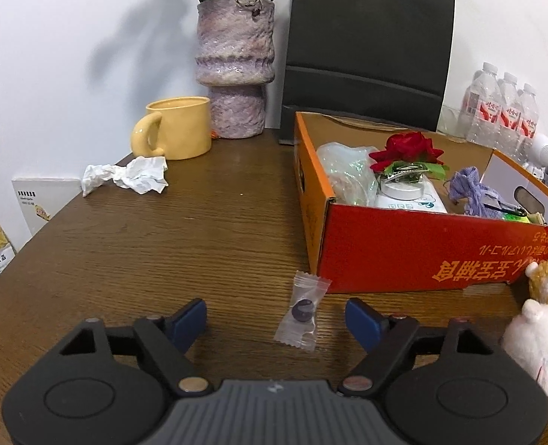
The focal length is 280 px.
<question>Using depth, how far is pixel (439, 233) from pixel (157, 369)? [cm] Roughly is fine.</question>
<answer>16 cm</answer>
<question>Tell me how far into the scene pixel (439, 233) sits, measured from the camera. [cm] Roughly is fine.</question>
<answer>15 cm</answer>
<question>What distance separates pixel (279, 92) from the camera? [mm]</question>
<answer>491 mm</answer>
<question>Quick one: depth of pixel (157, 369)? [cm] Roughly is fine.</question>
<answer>6 cm</answer>
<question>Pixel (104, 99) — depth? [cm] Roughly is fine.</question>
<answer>53 cm</answer>
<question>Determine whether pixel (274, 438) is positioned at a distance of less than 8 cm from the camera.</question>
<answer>Yes</answer>
